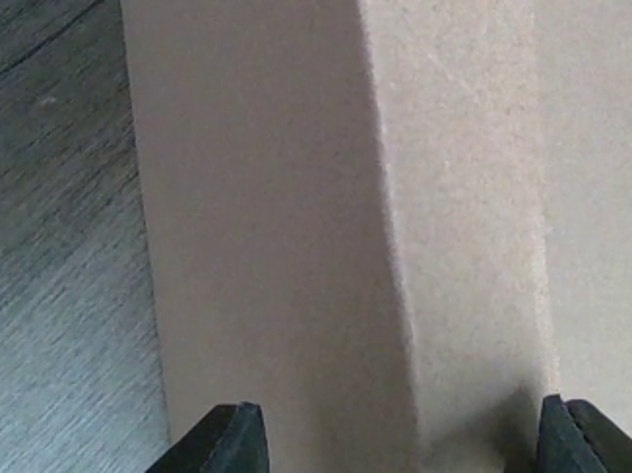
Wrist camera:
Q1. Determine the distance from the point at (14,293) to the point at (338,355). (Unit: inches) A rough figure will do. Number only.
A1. 5

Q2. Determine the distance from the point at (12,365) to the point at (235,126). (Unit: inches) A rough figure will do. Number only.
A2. 4

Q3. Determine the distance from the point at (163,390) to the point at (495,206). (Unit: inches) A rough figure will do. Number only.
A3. 5

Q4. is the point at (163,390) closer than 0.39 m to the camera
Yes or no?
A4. yes

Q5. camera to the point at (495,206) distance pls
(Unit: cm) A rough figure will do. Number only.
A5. 9

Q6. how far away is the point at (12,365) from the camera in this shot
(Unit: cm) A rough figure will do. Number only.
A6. 19

